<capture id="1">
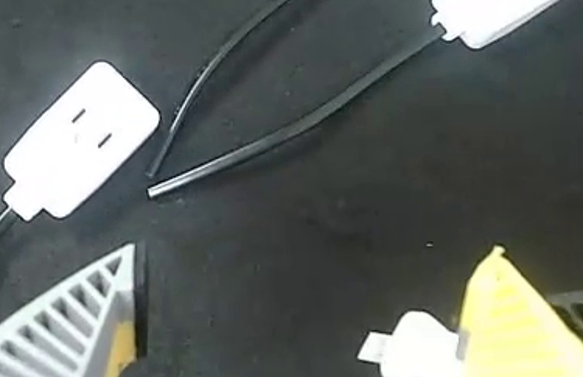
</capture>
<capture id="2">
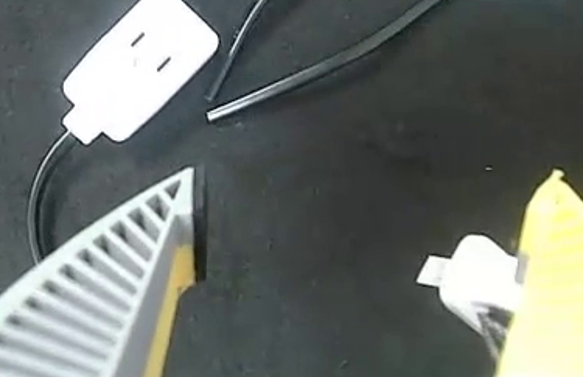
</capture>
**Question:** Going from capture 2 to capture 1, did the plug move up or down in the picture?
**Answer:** down

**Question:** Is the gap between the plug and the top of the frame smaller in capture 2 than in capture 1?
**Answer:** yes

